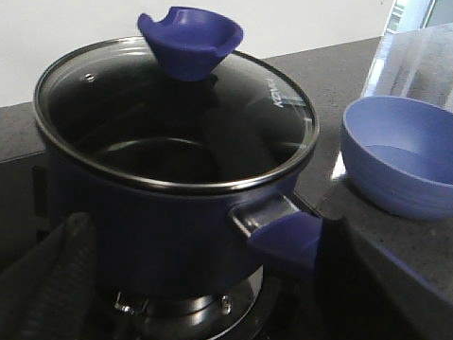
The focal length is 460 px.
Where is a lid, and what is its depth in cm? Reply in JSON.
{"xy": [235, 129], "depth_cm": 25.5}
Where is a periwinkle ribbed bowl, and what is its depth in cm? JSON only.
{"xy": [419, 160], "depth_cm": 49.6}
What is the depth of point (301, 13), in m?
0.696
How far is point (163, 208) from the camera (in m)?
0.218
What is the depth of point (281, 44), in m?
0.707
